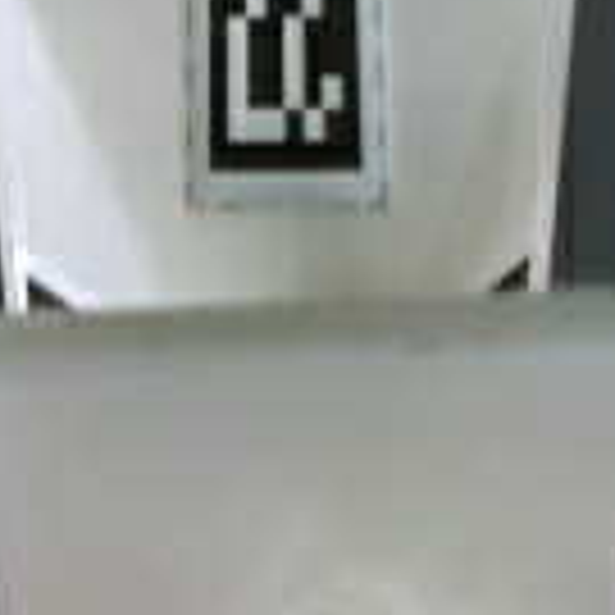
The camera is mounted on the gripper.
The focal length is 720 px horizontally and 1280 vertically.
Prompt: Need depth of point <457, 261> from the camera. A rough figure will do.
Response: 86 mm

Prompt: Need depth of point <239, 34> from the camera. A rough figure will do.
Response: 81 mm

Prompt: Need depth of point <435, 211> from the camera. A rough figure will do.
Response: 85 mm

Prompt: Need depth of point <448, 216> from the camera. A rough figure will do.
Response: 85 mm

